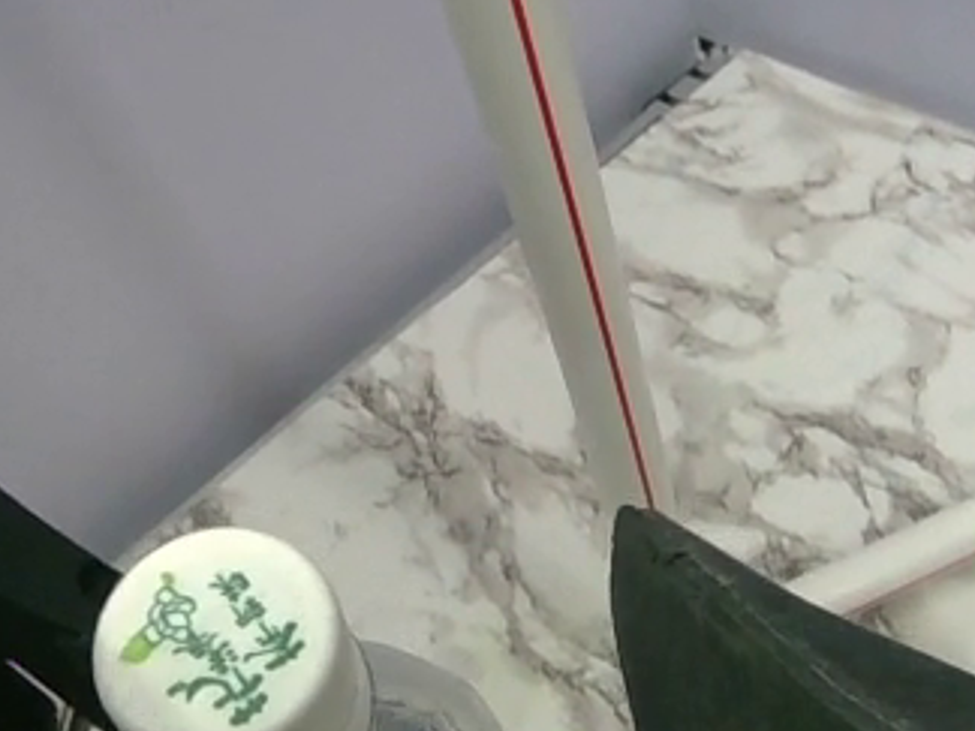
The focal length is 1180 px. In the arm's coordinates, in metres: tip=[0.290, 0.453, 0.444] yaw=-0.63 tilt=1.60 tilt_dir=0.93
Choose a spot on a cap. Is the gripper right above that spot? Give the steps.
Cap: pixel (233, 672)
Spot straight below the gripper: (388, 702)
Offset right in the picture ~ -0.006 m
Offset up in the picture ~ -0.017 m, after correcting for the viewing angle (in raw pixels, the point is above the landing spot)
Picture right, in the arm's axes = (cos(yaw), sin(yaw)) = (cos(-0.63), sin(-0.63)) = (0.808, -0.589)
Picture up, in the arm's axes = (-sin(yaw), cos(yaw)) = (0.589, 0.808)
Move = offset right * picture right + offset up * picture up = -0.006 * (0.808, -0.589) + (-0.017) * (0.589, 0.808) = (-0.015, -0.010) m
Goal = tip + move = (0.290, 0.453) + (-0.015, -0.010) = (0.275, 0.443) m
Length of the move = sqrt((-0.015)**2 + (-0.010)**2) = 0.018 m
Lined up (within 0.02 m)? 0.018 < 0.02, so yes
